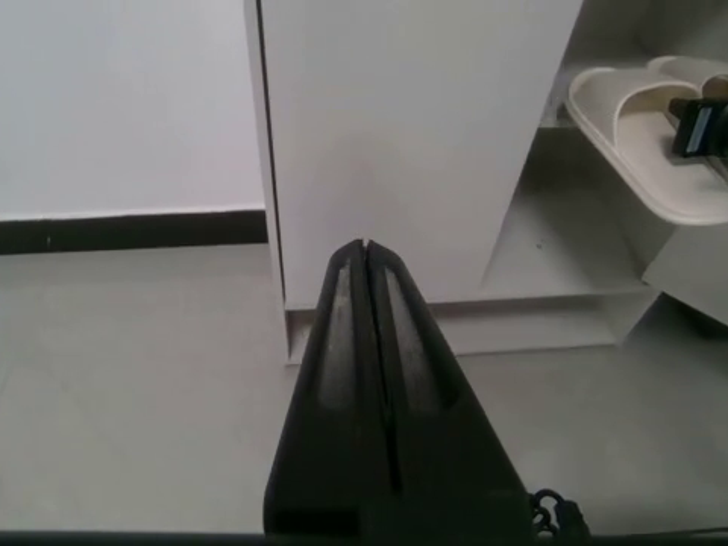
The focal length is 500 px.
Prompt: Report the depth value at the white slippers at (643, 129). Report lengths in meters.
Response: The camera is 0.400 m from the white slippers at (643, 129).

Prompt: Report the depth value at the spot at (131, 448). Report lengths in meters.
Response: The camera is 0.549 m from the spot at (131, 448).

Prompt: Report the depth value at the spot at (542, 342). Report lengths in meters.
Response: The camera is 0.693 m from the spot at (542, 342).

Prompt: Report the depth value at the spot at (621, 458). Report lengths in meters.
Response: The camera is 0.610 m from the spot at (621, 458).

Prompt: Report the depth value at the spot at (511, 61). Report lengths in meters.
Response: The camera is 0.371 m from the spot at (511, 61).

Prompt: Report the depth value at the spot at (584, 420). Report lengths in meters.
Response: The camera is 0.637 m from the spot at (584, 420).

